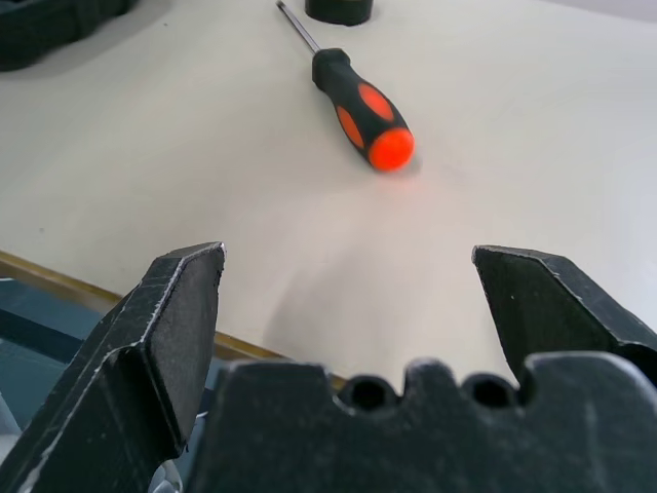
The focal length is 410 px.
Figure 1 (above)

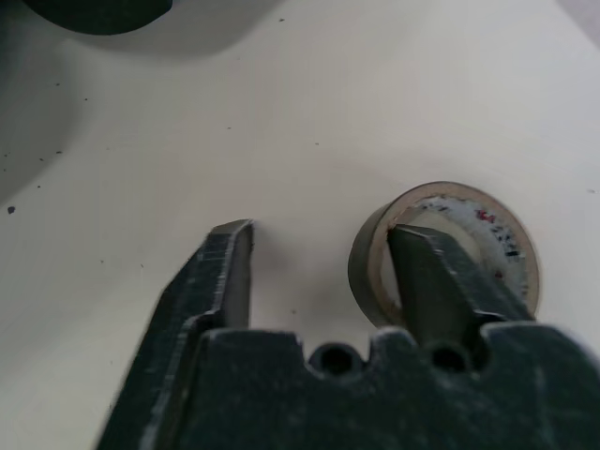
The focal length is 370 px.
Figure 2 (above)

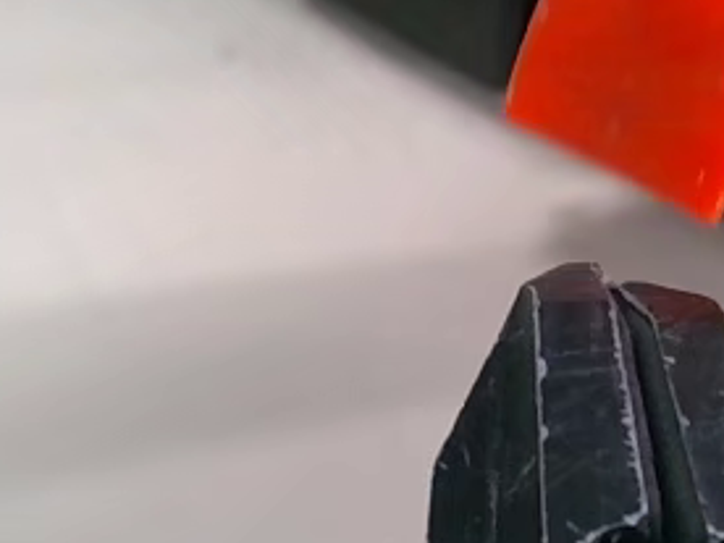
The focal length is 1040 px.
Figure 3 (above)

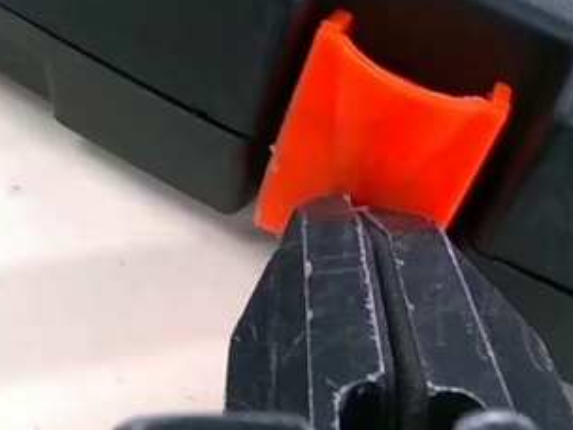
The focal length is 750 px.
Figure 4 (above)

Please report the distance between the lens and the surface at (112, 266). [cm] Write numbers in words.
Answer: thirteen centimetres
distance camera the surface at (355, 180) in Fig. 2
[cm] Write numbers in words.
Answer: twelve centimetres
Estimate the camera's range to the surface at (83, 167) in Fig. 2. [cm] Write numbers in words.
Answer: eleven centimetres
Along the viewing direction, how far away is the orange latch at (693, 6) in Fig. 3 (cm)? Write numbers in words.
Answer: ten centimetres
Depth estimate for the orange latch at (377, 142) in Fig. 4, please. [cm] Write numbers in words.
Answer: nine centimetres
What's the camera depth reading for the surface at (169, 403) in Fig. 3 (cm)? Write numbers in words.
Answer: twelve centimetres
